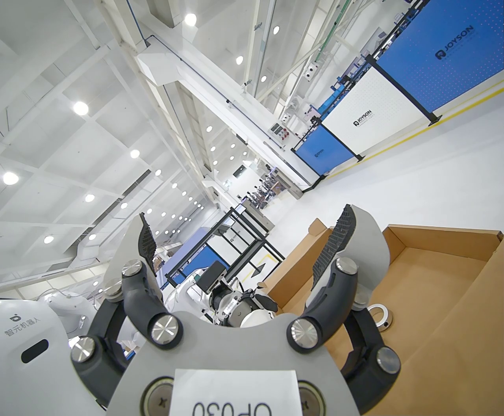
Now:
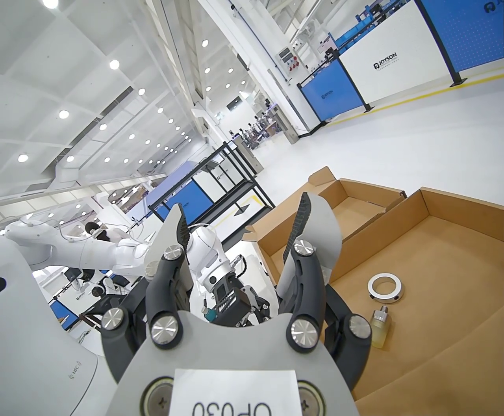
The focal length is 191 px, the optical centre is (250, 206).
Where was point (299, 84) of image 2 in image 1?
[293, 149]
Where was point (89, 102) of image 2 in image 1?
[112, 186]
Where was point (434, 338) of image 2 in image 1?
[420, 353]
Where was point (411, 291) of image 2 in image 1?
[398, 316]
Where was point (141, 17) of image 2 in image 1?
[157, 115]
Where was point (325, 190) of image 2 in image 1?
[319, 239]
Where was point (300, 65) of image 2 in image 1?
[290, 134]
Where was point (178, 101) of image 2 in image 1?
[189, 176]
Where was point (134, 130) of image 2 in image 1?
[151, 205]
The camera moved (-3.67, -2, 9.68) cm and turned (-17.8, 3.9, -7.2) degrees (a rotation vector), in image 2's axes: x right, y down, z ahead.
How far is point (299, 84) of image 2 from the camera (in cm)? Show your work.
Match in image 1: (293, 149)
Lens distortion: small
Corrected for the turn = (293, 149) rotated by (17.8, -3.9, 7.2) degrees = (297, 83)
Shift in x = 297 − 299 = -2 px, too small to triangulate
Depth by eye ≈ 309.7 cm
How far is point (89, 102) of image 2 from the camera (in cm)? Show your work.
Match in image 1: (112, 186)
Lens distortion: too large to triangulate
Depth by eye ≈ 367.1 cm
